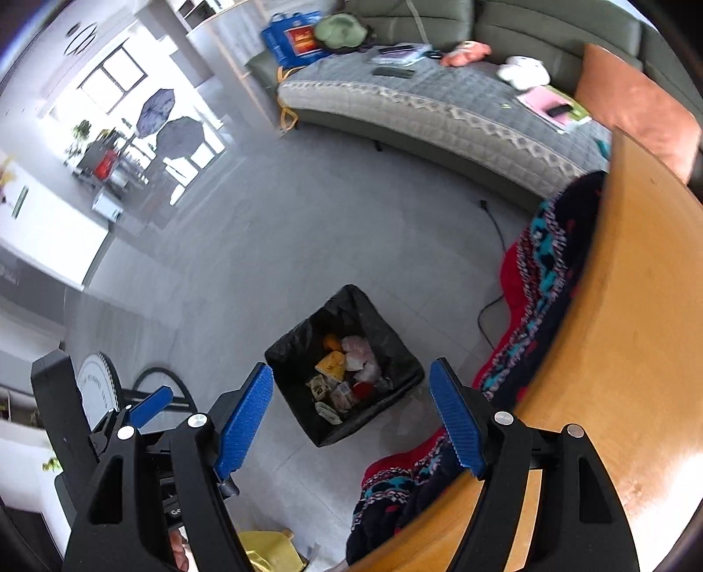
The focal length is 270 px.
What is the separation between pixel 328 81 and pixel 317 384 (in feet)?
3.93

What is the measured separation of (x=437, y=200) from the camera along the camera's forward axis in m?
1.03

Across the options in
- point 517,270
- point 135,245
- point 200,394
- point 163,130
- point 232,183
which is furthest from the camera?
point 163,130

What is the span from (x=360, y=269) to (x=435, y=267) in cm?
28.1

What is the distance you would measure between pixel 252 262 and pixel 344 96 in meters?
0.84

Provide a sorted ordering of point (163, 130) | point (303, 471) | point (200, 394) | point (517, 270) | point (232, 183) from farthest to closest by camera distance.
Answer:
point (163, 130)
point (232, 183)
point (200, 394)
point (303, 471)
point (517, 270)

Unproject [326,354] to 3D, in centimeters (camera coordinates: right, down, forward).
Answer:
(-8.2, 19.0, 87.6)

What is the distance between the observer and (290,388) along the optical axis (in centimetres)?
76.5

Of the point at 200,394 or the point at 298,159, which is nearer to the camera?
the point at 200,394

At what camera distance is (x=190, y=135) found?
2291mm

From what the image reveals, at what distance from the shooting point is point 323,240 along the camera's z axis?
1123 mm

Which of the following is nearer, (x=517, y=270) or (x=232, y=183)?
(x=517, y=270)

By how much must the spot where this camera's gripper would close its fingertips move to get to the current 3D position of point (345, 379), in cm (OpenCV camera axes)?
(-2.2, 23.3, 72.5)

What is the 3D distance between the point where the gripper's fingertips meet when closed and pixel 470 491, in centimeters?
14.2

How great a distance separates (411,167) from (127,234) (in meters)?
2.63

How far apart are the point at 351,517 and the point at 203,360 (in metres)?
0.92

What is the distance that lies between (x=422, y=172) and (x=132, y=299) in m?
2.05

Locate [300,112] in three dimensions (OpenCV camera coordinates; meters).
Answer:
(-0.272, -0.976, 1.171)

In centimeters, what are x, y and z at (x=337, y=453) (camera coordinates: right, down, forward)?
(-4.8, 53.2, 81.2)

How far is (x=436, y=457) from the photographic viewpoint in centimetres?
43.1

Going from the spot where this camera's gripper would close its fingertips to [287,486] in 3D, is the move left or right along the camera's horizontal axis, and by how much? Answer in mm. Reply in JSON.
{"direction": "left", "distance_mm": 243}

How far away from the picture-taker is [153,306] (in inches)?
53.89

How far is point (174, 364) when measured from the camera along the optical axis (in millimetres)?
1157

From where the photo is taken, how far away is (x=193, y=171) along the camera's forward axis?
1.87 metres

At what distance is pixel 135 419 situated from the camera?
155 mm

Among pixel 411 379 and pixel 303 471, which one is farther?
pixel 303 471

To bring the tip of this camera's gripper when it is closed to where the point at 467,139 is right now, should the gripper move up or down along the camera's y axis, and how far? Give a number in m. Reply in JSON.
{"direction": "up", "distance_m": 0.513}
